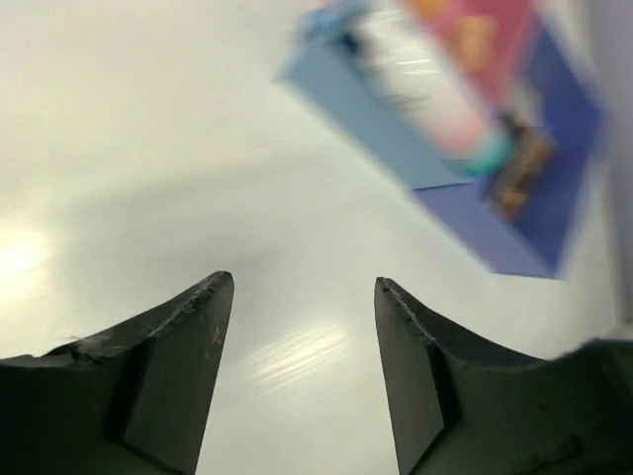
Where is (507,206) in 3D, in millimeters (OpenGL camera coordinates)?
(219, 40, -442)

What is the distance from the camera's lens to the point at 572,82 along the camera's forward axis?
0.445m

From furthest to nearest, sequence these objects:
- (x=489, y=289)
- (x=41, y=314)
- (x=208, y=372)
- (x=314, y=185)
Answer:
(x=489, y=289)
(x=314, y=185)
(x=41, y=314)
(x=208, y=372)

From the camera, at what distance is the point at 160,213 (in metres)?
0.265

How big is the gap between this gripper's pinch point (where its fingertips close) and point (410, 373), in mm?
65

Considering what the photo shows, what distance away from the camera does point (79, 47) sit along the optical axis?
24.0 cm

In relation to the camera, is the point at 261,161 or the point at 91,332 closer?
the point at 91,332

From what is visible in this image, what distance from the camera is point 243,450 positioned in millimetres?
296

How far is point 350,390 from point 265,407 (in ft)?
0.267

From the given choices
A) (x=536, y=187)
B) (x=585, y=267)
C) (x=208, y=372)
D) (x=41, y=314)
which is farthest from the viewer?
(x=585, y=267)

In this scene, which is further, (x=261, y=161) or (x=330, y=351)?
(x=330, y=351)

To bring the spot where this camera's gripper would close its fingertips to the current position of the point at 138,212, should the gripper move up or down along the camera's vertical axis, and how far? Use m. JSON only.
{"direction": "up", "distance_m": 0.036}

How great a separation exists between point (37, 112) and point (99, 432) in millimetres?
237

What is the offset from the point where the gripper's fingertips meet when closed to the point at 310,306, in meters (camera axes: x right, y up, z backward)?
(0.001, -0.038, -0.175)

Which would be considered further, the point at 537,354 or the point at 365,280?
the point at 537,354

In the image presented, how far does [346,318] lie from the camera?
1.125ft

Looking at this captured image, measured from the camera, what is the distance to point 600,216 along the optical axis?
56.8 centimetres

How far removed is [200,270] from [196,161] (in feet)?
0.255

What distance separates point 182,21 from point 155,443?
0.913ft

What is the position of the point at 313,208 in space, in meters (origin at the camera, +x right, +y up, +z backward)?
(-0.003, 0.027, -0.324)

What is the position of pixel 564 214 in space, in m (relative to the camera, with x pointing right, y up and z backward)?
(0.282, 0.031, -0.439)

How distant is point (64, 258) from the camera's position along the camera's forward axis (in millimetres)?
237

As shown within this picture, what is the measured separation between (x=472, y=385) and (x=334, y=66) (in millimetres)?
275

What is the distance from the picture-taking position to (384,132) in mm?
322

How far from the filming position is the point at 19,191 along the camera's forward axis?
22.5 cm

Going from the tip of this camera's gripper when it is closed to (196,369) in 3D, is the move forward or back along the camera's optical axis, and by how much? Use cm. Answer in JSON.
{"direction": "back", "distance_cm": 3.8}

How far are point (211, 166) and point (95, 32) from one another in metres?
0.108
